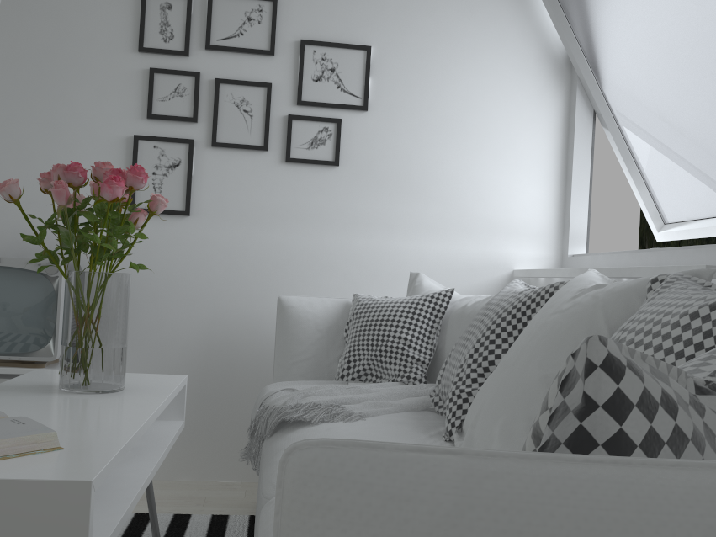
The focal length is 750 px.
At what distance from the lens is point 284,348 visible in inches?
109

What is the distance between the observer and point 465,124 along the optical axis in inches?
123

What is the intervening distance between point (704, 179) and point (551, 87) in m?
0.79

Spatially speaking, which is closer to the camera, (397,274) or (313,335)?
(313,335)

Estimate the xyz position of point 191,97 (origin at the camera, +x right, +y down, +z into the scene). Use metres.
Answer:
(-0.67, -0.68, 3.00)

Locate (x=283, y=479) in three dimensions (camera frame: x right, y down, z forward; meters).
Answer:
(-0.03, 0.09, 0.33)

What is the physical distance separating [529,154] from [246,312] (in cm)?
136

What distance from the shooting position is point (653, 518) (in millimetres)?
296

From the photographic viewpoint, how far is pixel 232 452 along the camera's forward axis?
3012 mm

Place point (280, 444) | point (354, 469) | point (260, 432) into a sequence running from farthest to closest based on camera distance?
point (260, 432) > point (280, 444) > point (354, 469)

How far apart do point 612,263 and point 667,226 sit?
1.73ft

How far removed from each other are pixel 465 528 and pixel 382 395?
1.92m

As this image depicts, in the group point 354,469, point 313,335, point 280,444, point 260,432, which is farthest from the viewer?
point 313,335

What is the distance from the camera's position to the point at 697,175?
2.71 m

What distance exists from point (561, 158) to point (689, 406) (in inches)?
113

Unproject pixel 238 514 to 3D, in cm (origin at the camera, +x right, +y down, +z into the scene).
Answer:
(-42, 86, 260)

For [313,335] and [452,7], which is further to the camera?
[452,7]

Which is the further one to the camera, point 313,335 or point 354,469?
point 313,335

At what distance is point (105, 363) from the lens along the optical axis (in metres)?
1.90

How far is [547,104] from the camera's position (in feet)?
10.4

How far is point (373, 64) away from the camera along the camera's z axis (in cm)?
309

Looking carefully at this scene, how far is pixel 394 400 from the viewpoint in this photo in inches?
86.8

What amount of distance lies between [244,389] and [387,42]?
154 centimetres
